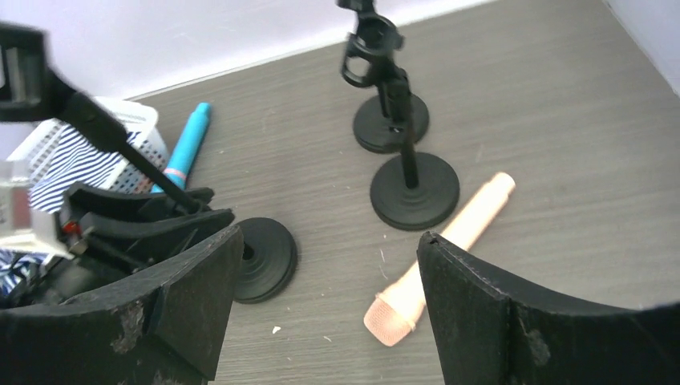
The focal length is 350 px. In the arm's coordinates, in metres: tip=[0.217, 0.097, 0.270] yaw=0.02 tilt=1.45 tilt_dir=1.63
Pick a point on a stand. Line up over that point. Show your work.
Stand: at (376, 39)
Going straight down, the gripper lands at: (400, 337)
Gap right in the picture ≈ 0.027 m (as if seen from straight overhead; perspective puts the point's pixel left of the landing spot)
Gap up in the picture ≈ 0.181 m
Picture right, in the arm's axes = (cos(yaw), sin(yaw)) = (cos(0.02), sin(0.02)) = (1.000, 0.020)
Picture up, in the arm's axes = (-sin(yaw), cos(yaw)) = (-0.020, 1.000)
Move = gap right × picture right + gap up × picture up = 0.027 × (1.000, 0.020) + 0.181 × (-0.020, 1.000) = (0.023, 0.182) m
Goal = tip + move = (0.217, 0.097) + (0.023, 0.182) = (0.240, 0.279) m
Distance to move = √(0.023² + 0.182²) = 0.183 m
Lined up already (within 0.02 m)? 0.183 ≥ 0.02, so no
